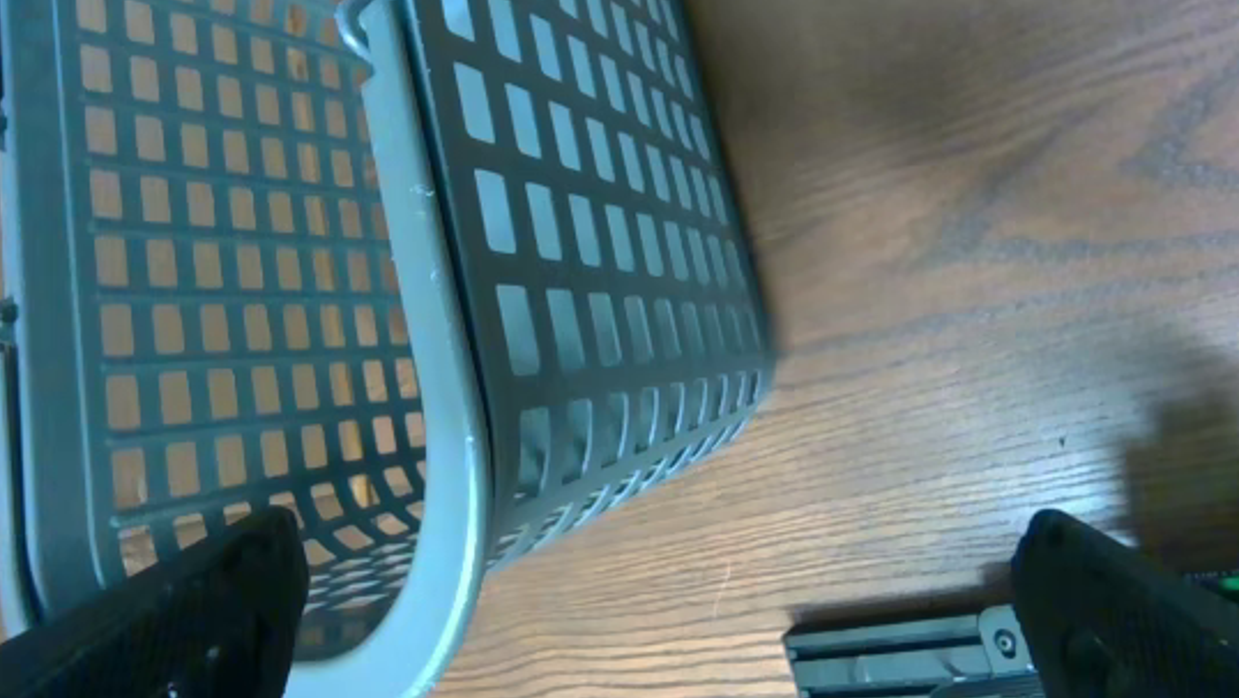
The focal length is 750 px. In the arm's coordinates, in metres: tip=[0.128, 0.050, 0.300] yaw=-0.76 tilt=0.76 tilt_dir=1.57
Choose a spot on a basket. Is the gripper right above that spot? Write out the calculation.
Basket: at (378, 312)
Going straight down, the gripper lands at: (1007, 399)
Gap right in the image ≈ -0.307 m
Gap up in the image ≈ 0.040 m
Image right, in the arm's axes = (cos(yaw), sin(yaw)) = (cos(-0.76), sin(-0.76)) = (0.725, -0.689)
Image up, in the arm's axes = (-sin(yaw), cos(yaw)) = (0.689, 0.725)
Move = gap right × image right + gap up × image up = -0.307 × (0.725, -0.689) + 0.040 × (0.689, 0.725) = (-0.195, 0.241) m
Target = tip + move = (0.128, 0.050) + (-0.195, 0.241) = (-0.067, 0.291) m
Distance to move = √((-0.195)² + 0.241²) = 0.310 m
Lined up (within 0.02 m)? 0.310 ≥ 0.02, so no
